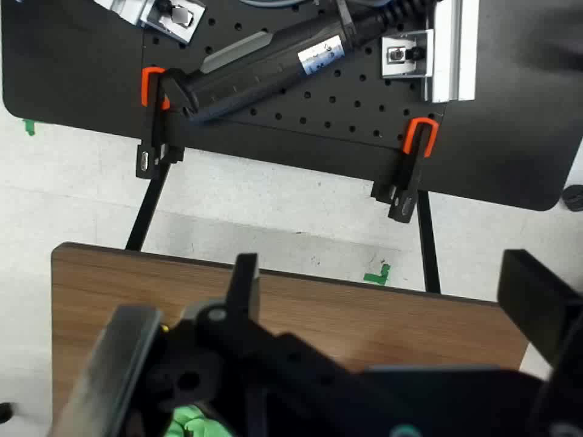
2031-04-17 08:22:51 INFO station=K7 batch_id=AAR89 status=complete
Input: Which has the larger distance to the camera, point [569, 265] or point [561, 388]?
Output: point [569, 265]
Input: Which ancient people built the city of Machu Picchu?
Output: Machu Picchu was built by the Inca.
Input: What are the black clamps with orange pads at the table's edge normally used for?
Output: Holding things firmly in place.
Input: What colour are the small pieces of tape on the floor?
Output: The pieces of tape on the floor are green.
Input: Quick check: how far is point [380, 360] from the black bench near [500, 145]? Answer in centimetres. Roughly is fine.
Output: 32
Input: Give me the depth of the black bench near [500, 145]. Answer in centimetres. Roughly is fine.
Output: 52
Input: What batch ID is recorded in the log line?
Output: AAR89
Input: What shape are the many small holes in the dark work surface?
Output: The small holes are round.
